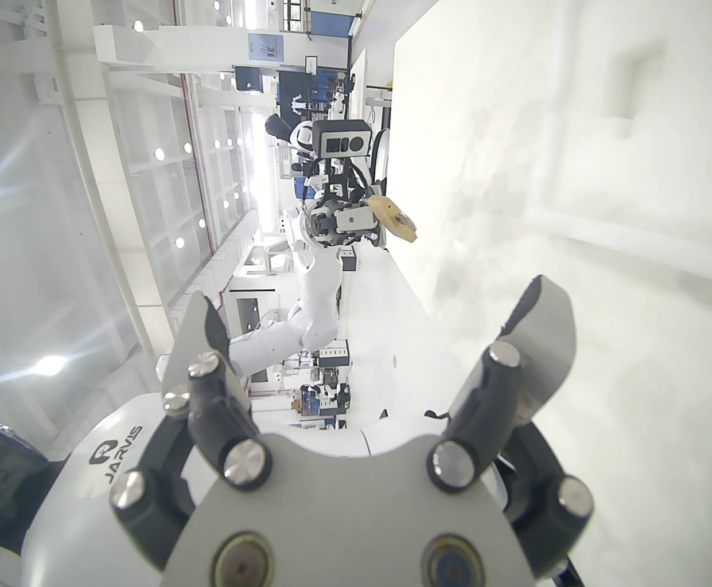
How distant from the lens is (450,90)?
447 millimetres

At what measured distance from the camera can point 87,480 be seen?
11.49 inches

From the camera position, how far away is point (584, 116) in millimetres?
193

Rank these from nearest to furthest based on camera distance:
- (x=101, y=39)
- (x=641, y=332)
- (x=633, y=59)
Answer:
(x=633, y=59), (x=641, y=332), (x=101, y=39)

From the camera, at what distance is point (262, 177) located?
5.75 m

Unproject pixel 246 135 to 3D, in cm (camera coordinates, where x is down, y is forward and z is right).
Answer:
(-335.8, 554.6, -230.4)

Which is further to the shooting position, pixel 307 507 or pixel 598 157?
pixel 598 157

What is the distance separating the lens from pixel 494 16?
12.20 inches

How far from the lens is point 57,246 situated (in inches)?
112.52

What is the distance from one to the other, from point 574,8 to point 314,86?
190.65 inches

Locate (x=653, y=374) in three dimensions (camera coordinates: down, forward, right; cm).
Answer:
(6.1, 19.2, 22.1)

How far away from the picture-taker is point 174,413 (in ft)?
0.26

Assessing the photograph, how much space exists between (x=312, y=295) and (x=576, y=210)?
439 mm

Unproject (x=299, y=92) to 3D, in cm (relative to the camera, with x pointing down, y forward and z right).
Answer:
(-307.6, 393.1, -85.8)

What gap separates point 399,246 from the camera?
80.1cm

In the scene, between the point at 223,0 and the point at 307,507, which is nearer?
the point at 307,507

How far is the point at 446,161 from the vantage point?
48.6 cm

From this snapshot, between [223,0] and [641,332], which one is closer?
[641,332]

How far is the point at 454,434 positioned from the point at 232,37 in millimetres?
5497

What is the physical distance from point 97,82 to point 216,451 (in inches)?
186.10

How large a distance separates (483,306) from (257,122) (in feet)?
21.67

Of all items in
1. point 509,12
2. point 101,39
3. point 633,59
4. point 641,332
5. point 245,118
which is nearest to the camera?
point 633,59

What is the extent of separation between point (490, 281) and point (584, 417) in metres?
0.19
